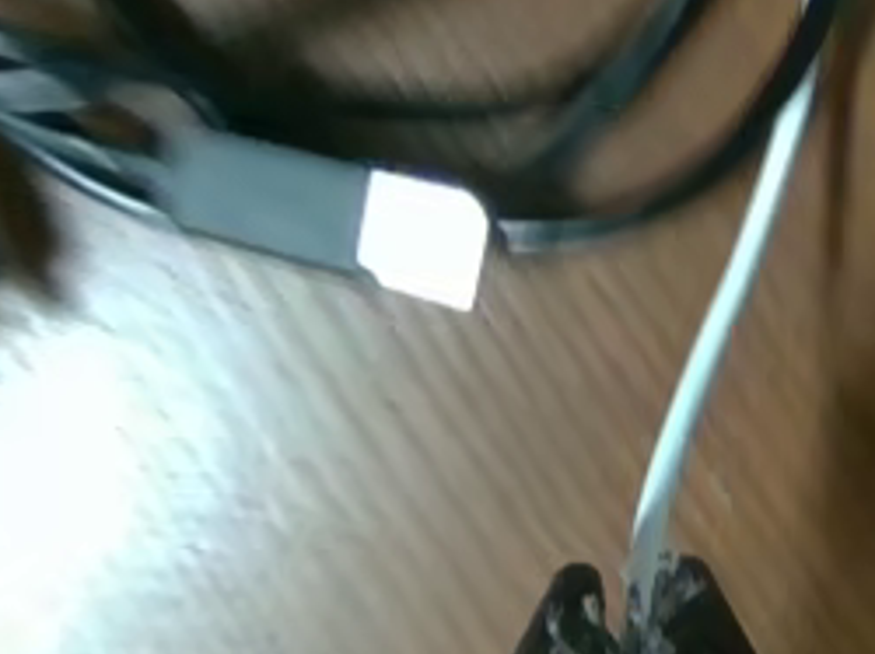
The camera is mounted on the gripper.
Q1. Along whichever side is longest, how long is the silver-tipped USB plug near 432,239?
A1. Approx. 4.2cm.

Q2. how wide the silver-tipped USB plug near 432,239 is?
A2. Approx. 1.3cm.

